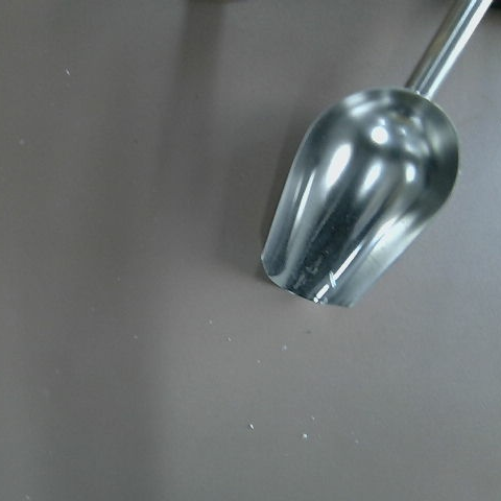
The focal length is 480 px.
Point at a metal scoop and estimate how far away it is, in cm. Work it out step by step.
Pixel: (373, 174)
Edge pixels: (335, 104), (449, 193)
Size in pixels = √((449 − 335)² + (193 − 104)²) = 145 px
Physical size ≈ 8.9 cm
Distance from the camera = focal length × physical size / size in pixels = 480 × 8.9 / 145 = 29.5 cm
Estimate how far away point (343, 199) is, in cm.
31.1
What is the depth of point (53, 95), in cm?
32.8
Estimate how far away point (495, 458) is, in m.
0.354
